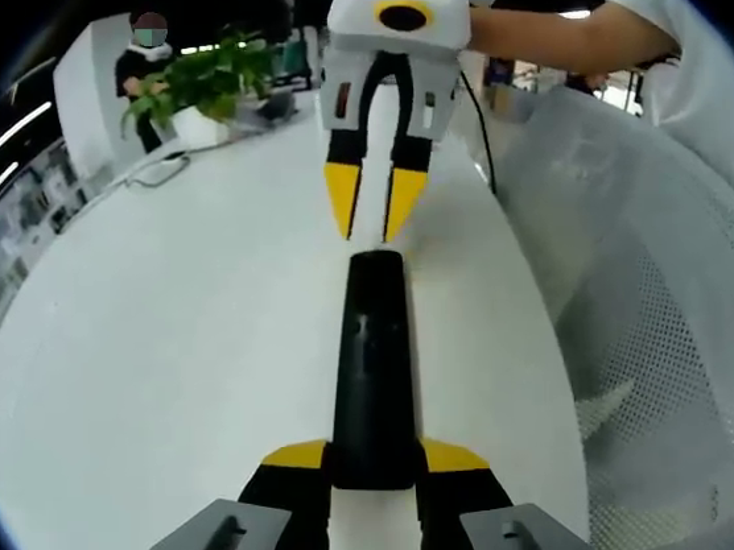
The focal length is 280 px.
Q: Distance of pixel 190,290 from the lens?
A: 20.4 cm.
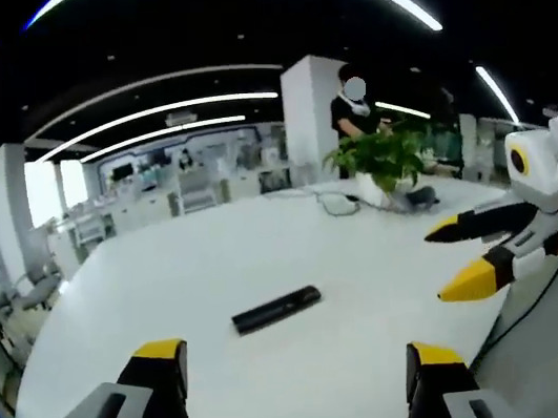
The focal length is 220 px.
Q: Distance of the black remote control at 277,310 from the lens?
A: 31.3 cm.
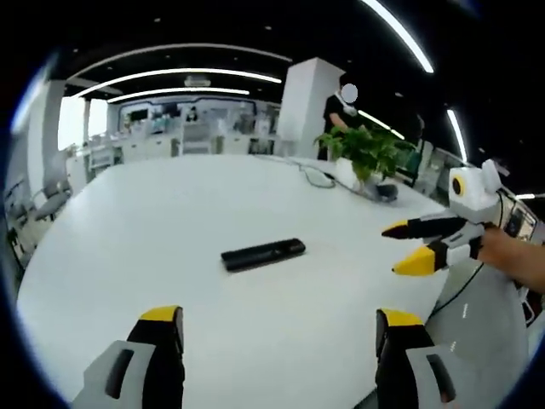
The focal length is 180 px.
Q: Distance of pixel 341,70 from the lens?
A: 203.8 cm.
